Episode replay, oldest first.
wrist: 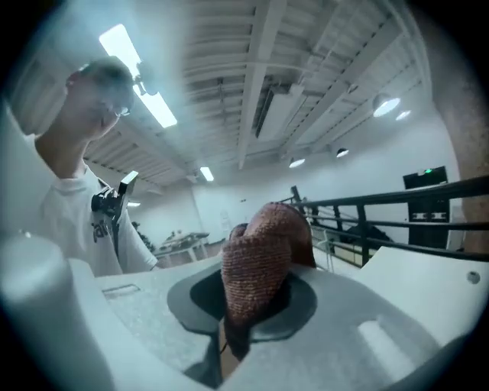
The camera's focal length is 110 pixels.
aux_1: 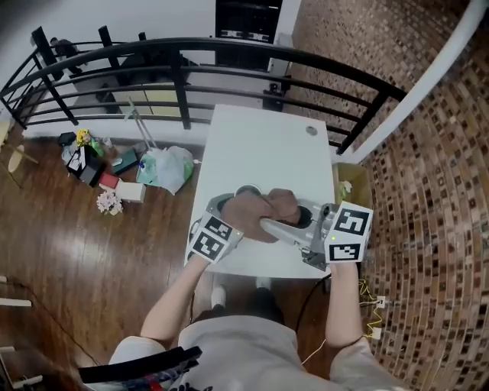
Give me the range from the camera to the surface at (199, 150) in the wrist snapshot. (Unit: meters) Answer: roughly 2.92 meters
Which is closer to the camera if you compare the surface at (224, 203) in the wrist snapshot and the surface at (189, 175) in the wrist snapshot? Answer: the surface at (189, 175) in the wrist snapshot
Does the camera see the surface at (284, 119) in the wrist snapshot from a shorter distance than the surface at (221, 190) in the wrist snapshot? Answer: yes
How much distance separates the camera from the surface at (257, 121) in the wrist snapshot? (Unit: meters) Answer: roughly 2.38 meters
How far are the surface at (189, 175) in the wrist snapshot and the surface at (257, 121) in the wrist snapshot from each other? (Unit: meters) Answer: roughly 2.53 meters
